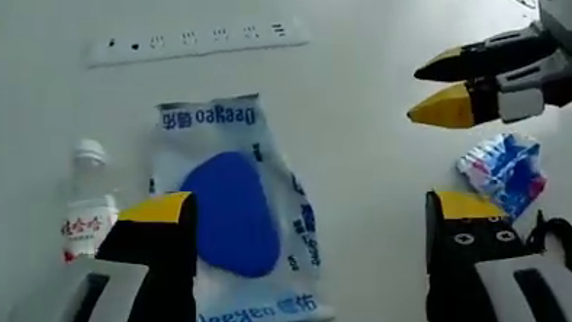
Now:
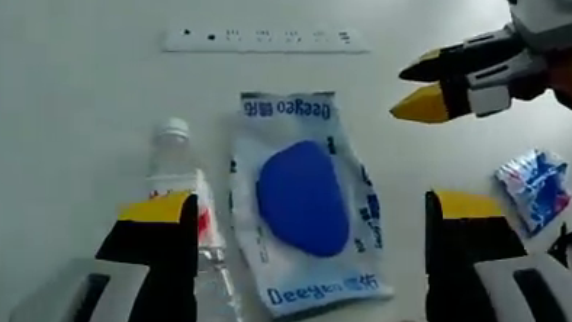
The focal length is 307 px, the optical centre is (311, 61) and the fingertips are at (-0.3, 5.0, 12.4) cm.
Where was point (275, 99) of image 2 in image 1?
[194, 108]
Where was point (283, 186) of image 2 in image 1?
[206, 202]
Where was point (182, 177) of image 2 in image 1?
[93, 203]
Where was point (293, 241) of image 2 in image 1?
[218, 262]
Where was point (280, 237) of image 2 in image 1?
[204, 258]
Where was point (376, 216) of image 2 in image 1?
[311, 229]
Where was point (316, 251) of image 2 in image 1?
[243, 272]
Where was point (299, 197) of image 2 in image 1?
[223, 214]
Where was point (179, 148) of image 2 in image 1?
[95, 171]
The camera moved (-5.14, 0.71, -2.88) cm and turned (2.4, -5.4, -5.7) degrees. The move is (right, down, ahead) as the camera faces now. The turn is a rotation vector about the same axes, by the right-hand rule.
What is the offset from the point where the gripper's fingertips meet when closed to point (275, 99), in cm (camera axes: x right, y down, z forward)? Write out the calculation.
Same point in image 1: (194, 108)
Lens distortion: too large to triangulate
Depth: about 30.1 cm
Right of the camera = (x - centre x) * depth / focal length = (275 - 311) * 30.1 / 307 = -3.5 cm
Down from the camera = (y - centre y) * depth / focal length = (99 - 61) * 30.1 / 307 = 3.7 cm
From the fingertips = (right, down, depth) - fingertips = (-3.5, 3.7, 30.1) - (-0.3, 5.0, 12.4) = (-3.2, -1.3, 17.7) cm
Between the fingers? no
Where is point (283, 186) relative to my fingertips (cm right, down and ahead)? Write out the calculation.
Same point in image 1: (206, 202)
Lens distortion: too large to triangulate
Depth: about 24.4 cm
Right of the camera: about -2.4 cm
Down from the camera: about 10.6 cm
From the fingertips = (right, down, depth) - fingertips = (-2.4, 10.6, 24.4) - (-0.3, 5.0, 12.4) = (-2.1, 5.6, 12.0) cm
Between the fingers? no
